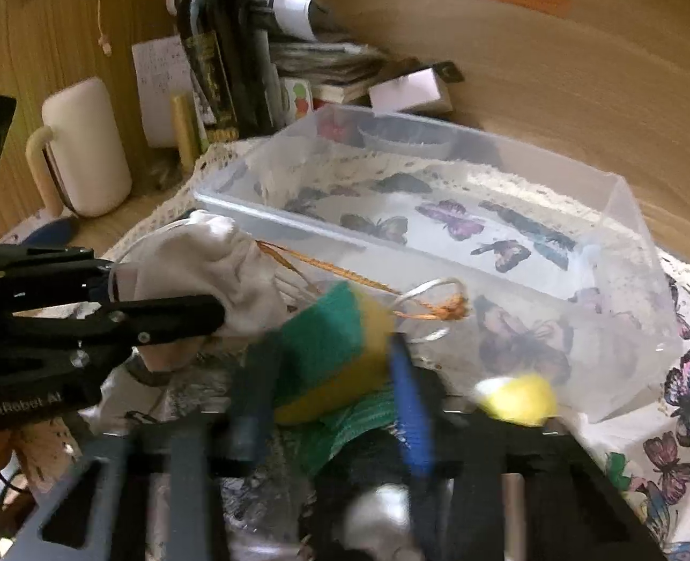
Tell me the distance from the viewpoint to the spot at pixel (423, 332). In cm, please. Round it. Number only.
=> 15
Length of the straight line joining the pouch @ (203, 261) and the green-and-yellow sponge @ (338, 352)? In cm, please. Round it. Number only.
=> 7
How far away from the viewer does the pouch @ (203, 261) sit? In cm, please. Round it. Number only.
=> 13
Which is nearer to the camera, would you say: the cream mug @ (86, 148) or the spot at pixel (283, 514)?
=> spot at pixel (283, 514)
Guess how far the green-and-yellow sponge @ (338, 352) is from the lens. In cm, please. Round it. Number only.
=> 11
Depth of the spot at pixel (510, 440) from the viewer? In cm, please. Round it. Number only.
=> 7
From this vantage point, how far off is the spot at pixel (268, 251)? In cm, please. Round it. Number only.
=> 15
